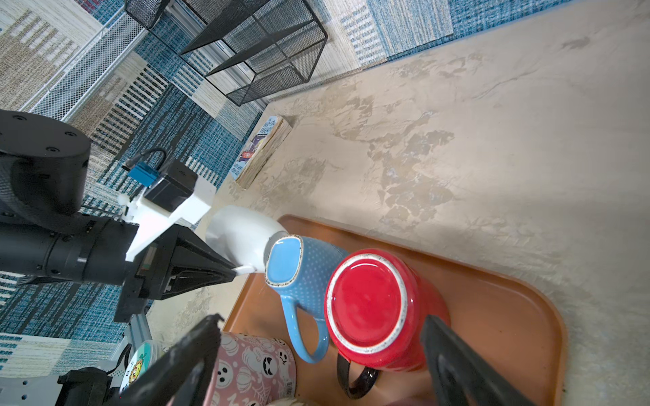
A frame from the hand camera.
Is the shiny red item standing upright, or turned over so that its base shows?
It is turned over so that its base shows.
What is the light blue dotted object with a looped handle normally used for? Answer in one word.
Drinking
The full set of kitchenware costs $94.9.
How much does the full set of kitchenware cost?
$94.9
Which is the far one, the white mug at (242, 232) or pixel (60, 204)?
the white mug at (242, 232)
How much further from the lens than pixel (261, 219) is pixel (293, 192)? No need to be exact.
about 154 millimetres
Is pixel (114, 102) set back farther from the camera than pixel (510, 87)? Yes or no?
yes
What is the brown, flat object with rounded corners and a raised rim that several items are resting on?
It is a brown tray.
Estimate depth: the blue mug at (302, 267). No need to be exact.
about 213 millimetres
